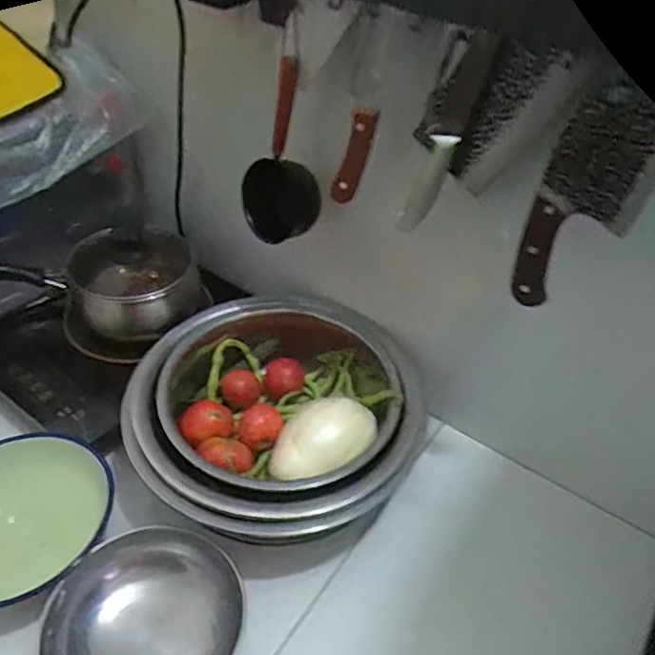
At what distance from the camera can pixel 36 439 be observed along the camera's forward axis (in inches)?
26.30

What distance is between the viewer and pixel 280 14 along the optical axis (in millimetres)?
578

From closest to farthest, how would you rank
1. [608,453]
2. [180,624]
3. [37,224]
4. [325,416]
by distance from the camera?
[180,624] < [325,416] < [608,453] < [37,224]

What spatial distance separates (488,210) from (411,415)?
242mm

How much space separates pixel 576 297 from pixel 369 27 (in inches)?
15.48

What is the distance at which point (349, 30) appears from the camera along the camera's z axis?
53.2 cm

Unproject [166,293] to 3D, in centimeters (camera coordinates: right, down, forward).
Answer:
(-21.9, -4.6, 77.6)

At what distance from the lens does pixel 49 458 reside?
2.174 ft

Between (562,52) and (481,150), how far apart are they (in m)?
0.108

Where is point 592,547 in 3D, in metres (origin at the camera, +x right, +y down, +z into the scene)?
(0.321, 0.267, 0.687)

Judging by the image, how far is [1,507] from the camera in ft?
2.135

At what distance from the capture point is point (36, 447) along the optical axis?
2.175 feet

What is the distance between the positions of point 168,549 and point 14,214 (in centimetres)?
49.8

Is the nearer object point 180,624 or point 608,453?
point 180,624

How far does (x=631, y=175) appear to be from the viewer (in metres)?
0.442

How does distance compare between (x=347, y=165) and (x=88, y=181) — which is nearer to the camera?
(x=347, y=165)

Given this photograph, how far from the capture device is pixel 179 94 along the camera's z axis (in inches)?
26.44

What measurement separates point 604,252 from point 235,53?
0.495 meters

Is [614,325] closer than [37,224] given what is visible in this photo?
Yes

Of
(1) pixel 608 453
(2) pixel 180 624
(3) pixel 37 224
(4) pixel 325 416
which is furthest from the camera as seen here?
(3) pixel 37 224

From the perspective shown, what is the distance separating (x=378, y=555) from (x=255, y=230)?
0.412 meters

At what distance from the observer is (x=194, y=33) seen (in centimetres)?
63.2

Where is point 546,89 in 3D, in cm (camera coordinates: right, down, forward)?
(17.6, -19.1, 46.4)
